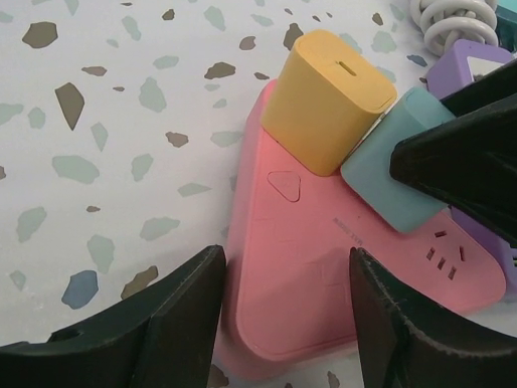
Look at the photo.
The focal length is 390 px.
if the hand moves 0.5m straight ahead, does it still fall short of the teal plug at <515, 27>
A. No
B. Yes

A

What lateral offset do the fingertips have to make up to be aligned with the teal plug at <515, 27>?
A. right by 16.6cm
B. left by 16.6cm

A

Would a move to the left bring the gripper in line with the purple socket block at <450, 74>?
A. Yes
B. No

B

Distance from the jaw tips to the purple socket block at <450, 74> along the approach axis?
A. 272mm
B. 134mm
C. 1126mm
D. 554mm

B

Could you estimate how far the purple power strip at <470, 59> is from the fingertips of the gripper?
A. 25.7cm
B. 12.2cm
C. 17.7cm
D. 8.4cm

C

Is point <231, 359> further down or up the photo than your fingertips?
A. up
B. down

B

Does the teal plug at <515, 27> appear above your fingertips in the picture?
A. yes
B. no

A

